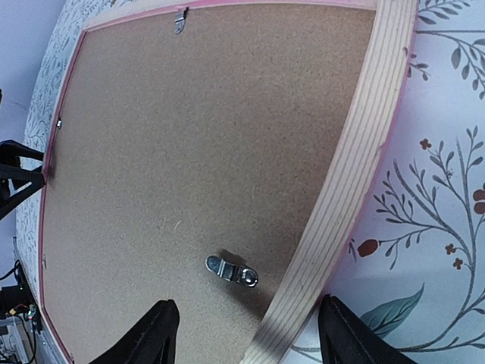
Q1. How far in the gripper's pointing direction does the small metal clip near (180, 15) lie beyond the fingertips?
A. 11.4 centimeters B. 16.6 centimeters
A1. A. 11.4 centimeters

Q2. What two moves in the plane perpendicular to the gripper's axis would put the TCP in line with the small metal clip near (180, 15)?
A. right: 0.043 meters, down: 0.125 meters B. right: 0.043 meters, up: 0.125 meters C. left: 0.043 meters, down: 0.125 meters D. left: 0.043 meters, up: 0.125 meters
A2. D. left: 0.043 meters, up: 0.125 meters

